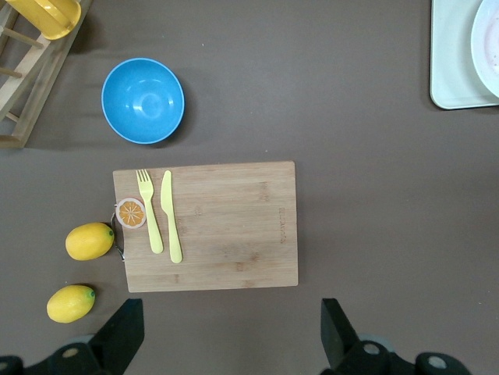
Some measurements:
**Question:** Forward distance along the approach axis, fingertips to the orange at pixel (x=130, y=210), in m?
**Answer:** 0.391

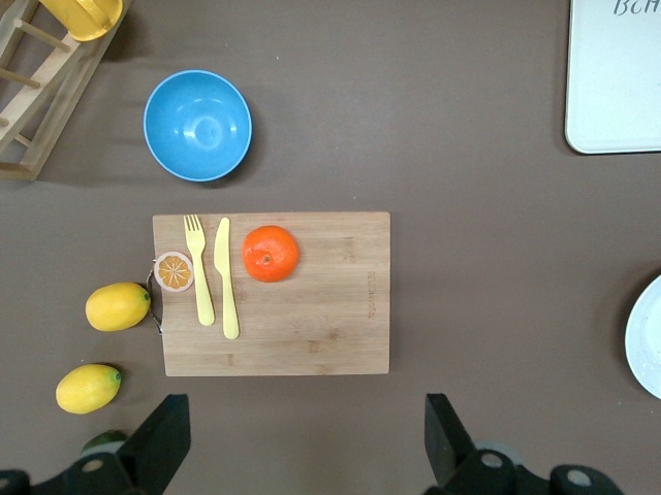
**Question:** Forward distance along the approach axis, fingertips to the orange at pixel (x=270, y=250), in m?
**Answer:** 0.349

